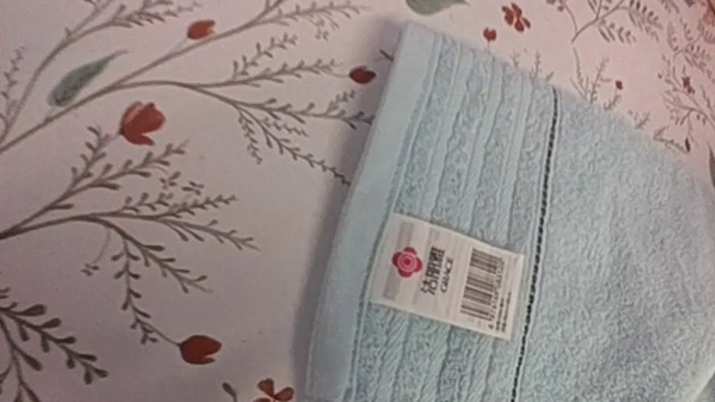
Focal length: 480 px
The white tag: which way does the towel at (569, 325) have to move to get there, right or left?

left

Would the gripper, opening to 0.6 inches, be wide enough for the white tag? Answer yes or no.

no

